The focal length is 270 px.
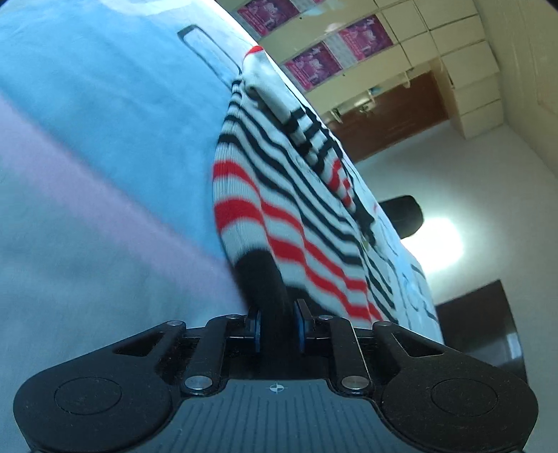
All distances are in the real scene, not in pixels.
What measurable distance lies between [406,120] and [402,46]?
1.37 metres

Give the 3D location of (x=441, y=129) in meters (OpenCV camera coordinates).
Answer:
(2.401, -1.466, 3.238)

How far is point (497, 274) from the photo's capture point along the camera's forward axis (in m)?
2.02

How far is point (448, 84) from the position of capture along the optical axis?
94.81 inches

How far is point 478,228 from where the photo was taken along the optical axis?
7.762ft

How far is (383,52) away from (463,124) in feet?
4.99

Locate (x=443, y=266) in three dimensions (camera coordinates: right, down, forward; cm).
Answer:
(179.4, 41.4, 247.9)

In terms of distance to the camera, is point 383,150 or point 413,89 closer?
point 413,89

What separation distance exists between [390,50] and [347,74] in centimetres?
56.7

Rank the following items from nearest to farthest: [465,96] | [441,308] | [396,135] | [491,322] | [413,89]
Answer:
[491,322]
[441,308]
[465,96]
[413,89]
[396,135]

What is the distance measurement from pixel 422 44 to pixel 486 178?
1.74 m

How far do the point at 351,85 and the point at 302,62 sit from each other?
59.9cm

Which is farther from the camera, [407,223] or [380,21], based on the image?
[407,223]

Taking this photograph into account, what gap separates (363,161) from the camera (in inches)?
156.69

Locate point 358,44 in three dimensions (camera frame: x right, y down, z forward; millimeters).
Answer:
(823, -1901, 2205)

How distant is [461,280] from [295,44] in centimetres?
295.8

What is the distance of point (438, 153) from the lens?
313.4 cm

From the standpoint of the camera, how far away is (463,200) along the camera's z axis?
2625 millimetres

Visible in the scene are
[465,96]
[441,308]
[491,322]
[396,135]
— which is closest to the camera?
[491,322]

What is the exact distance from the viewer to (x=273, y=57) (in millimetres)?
2356

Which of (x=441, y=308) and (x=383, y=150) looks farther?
(x=383, y=150)

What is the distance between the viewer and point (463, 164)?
9.168 ft

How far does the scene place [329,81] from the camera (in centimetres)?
258.1
